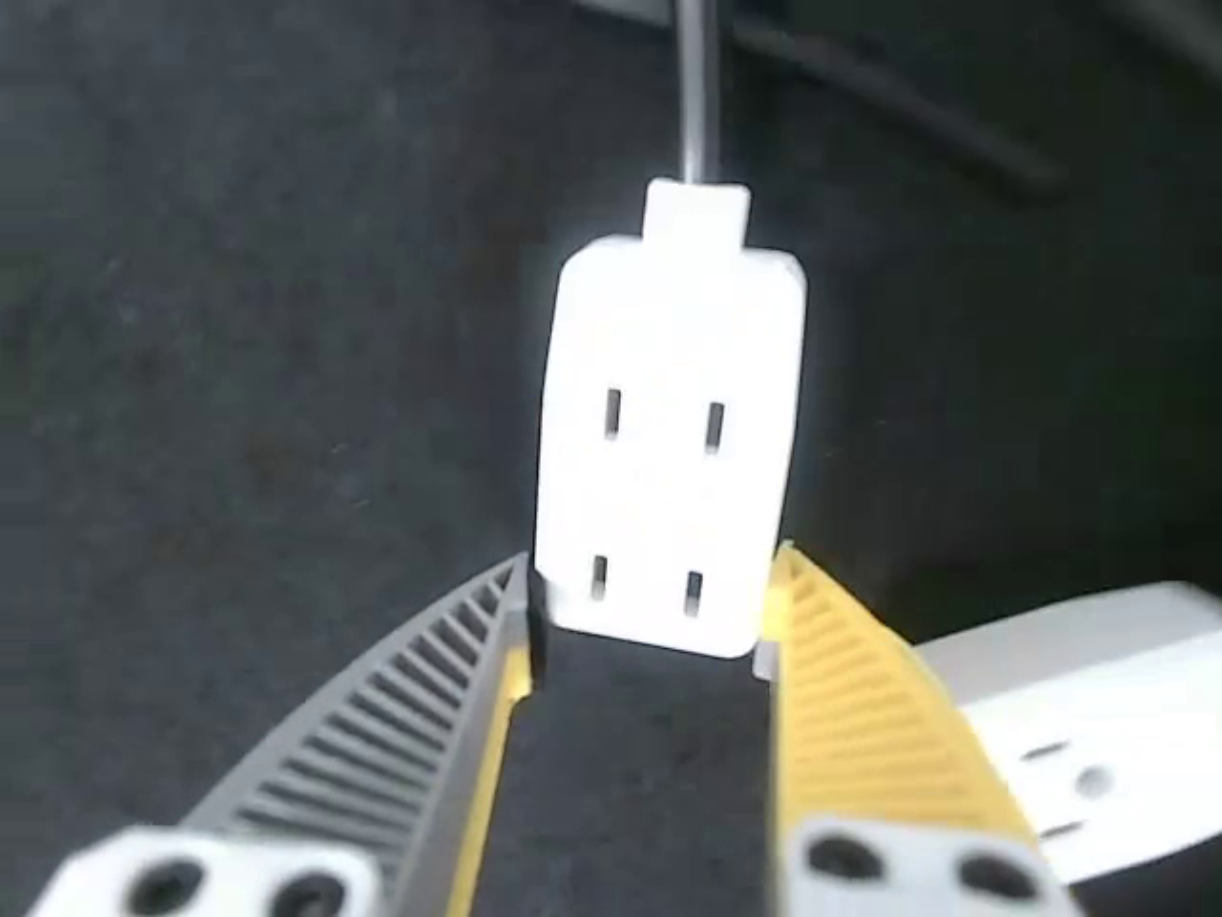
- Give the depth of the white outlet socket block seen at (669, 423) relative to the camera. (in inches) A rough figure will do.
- 4 in
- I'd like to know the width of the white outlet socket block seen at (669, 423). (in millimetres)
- 30 mm
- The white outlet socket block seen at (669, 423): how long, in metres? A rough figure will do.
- 0.06 m
